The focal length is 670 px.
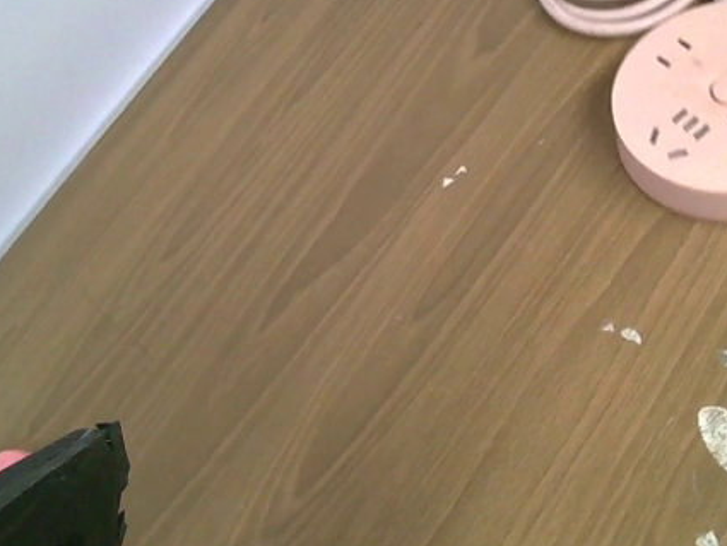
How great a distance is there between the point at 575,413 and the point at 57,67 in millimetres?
409

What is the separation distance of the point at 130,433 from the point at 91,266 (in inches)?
4.73

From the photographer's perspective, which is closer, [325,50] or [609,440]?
[609,440]

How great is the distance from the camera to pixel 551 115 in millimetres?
337

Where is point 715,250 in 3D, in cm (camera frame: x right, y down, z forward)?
(15.3, -0.9, 27.7)

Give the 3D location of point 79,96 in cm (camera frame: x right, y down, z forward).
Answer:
(-20.3, -12.7, 49.4)

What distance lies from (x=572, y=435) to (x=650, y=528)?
4.5 centimetres

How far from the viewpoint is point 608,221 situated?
0.304 metres

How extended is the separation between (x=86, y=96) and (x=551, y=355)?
386 mm

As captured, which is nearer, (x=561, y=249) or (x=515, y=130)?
(x=561, y=249)

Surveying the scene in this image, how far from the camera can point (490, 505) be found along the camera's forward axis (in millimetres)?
282

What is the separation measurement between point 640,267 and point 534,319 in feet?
0.173

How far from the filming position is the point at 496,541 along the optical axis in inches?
10.86

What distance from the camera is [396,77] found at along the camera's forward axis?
393 mm

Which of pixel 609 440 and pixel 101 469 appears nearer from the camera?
pixel 101 469

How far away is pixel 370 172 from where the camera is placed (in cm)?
37.5

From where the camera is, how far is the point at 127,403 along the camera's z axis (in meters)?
0.387

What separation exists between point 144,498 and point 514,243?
0.226 meters

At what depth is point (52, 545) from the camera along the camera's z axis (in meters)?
0.084

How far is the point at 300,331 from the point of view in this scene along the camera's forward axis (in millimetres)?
356

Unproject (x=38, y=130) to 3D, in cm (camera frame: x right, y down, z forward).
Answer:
(-22.6, -10.0, 48.6)

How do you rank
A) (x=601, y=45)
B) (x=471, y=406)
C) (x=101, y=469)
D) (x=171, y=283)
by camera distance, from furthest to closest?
(x=171, y=283) > (x=601, y=45) > (x=471, y=406) > (x=101, y=469)

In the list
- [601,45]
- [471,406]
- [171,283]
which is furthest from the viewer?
[171,283]
